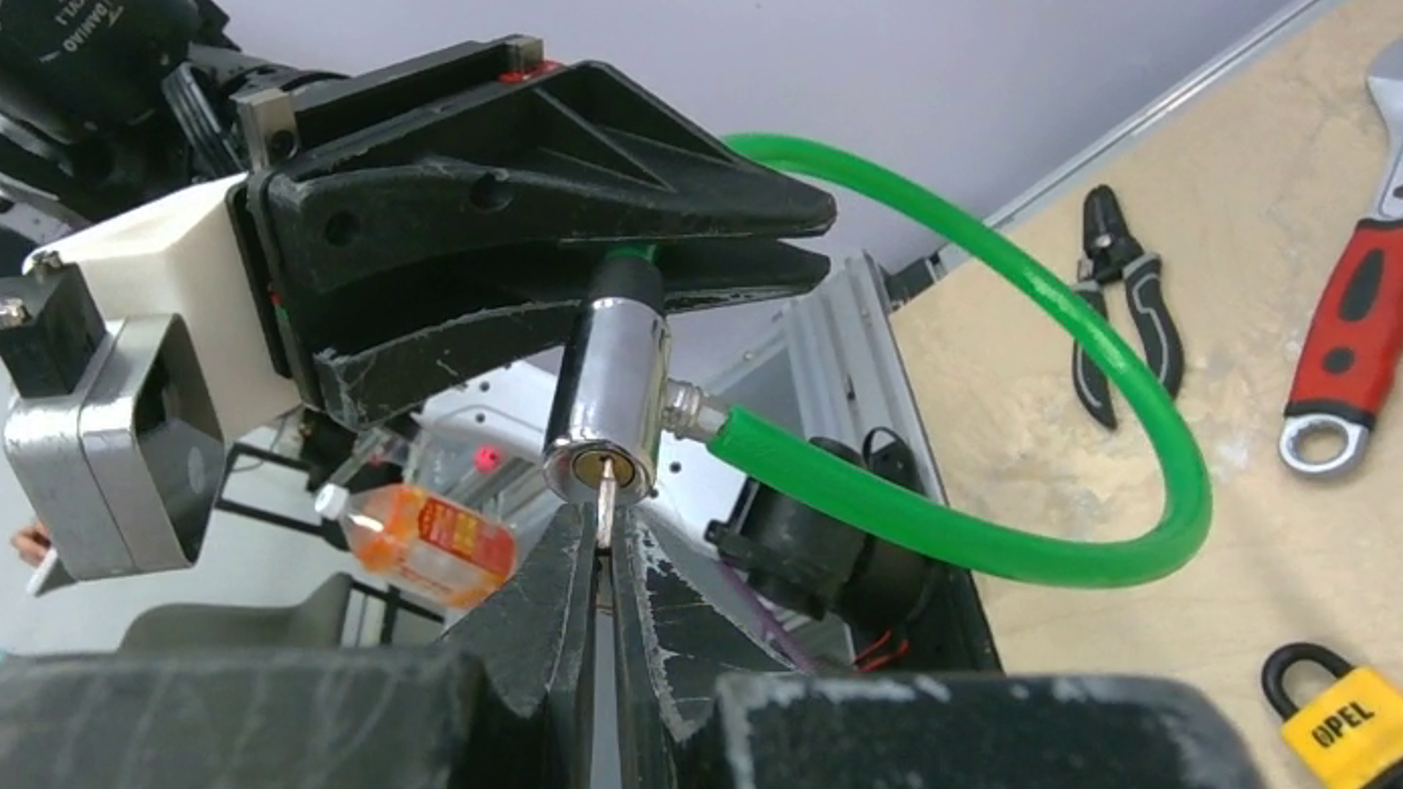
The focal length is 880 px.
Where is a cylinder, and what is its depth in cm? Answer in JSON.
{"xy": [605, 415], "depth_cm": 15.7}
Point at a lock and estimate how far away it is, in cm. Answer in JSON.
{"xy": [1379, 749], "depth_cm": 31.6}
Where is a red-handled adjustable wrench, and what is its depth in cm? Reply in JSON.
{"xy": [1361, 322], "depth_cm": 40.1}
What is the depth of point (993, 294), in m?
0.601
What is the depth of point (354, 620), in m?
2.830
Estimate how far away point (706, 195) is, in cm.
20.5
